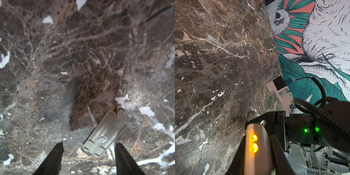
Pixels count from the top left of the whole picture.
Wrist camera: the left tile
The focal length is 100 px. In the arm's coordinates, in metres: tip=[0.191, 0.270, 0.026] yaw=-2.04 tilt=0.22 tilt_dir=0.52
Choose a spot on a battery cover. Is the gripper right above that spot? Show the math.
Battery cover: at (106, 133)
Spot straight below the gripper: (90, 135)
Offset right in the picture ~ 0.017 m
Offset up in the picture ~ 0.006 m
Picture right, in the arm's axes = (cos(yaw), sin(yaw)) = (cos(-2.04), sin(-2.04)) = (-0.452, -0.892)
Picture up, in the arm's axes = (-sin(yaw), cos(yaw)) = (0.892, -0.452)
Move = offset right * picture right + offset up * picture up = 0.017 * (-0.452, -0.892) + 0.006 * (0.892, -0.452) = (-0.002, -0.018) m
Goal = tip + move = (0.191, 0.270) + (-0.002, -0.018) = (0.189, 0.252) m
Length of the move = sqrt((-0.002)**2 + (-0.018)**2) = 0.018 m
Lined up (within 0.02 m)? 0.018 < 0.02, so yes
